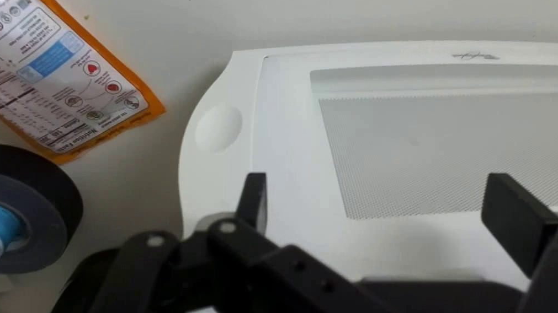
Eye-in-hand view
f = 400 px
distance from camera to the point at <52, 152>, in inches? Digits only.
17.7
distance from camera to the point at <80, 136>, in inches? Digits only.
17.2
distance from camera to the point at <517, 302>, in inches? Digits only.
3.4
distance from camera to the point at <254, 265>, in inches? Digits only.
3.7
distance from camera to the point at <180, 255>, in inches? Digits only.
4.4
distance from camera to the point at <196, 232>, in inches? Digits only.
4.8
